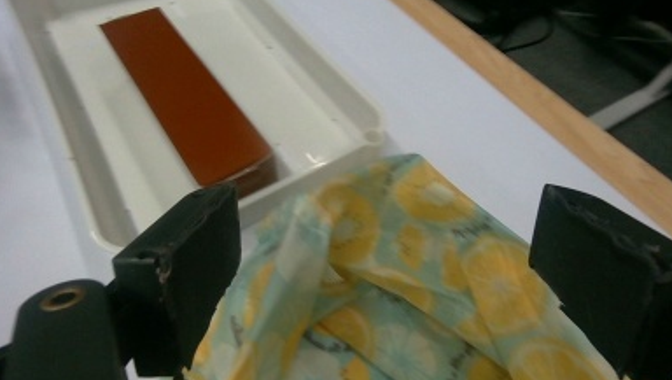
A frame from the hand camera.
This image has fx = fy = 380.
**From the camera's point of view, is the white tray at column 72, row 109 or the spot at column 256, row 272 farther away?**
white tray at column 72, row 109

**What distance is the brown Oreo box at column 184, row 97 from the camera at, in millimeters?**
254

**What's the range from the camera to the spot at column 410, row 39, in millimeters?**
410

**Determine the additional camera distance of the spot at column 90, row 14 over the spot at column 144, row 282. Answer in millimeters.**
321

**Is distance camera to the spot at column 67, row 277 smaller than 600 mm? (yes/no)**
yes

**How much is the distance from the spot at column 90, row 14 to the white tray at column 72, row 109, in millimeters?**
138

